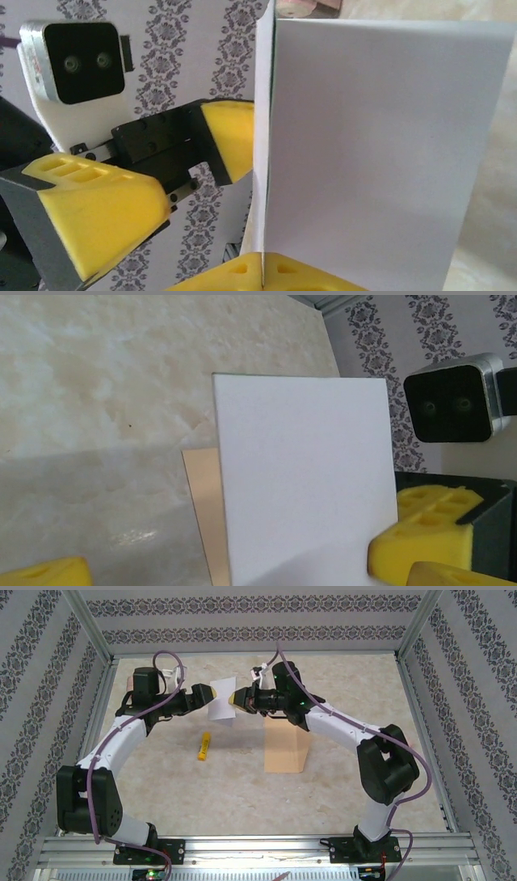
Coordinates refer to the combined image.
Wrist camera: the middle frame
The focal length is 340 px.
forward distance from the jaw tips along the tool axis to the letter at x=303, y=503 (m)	0.029
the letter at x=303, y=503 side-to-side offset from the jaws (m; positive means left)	-0.019
